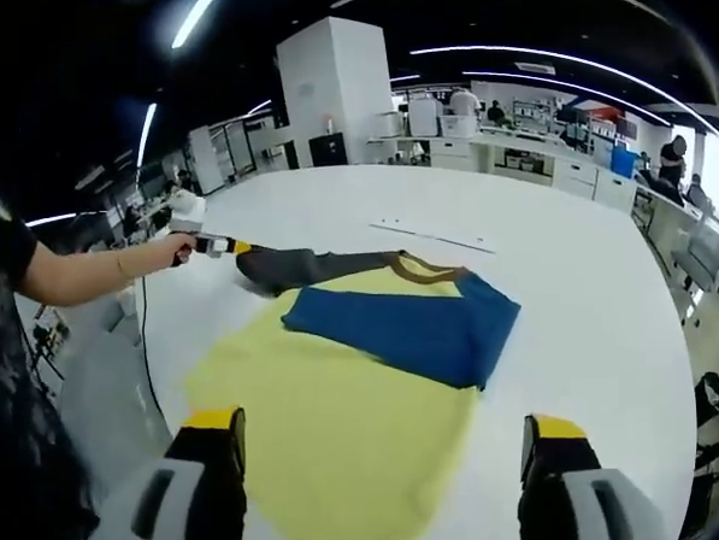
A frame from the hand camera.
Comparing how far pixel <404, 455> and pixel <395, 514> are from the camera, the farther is pixel <404, 455>.
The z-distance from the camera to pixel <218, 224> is 36.0 in.
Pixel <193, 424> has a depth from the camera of 3.0 in.
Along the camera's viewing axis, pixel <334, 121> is 100.8 in out.
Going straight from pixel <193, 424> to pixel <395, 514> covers 7.2 in.
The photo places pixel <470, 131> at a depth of 79.4 in.
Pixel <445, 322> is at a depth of 12.0 in.
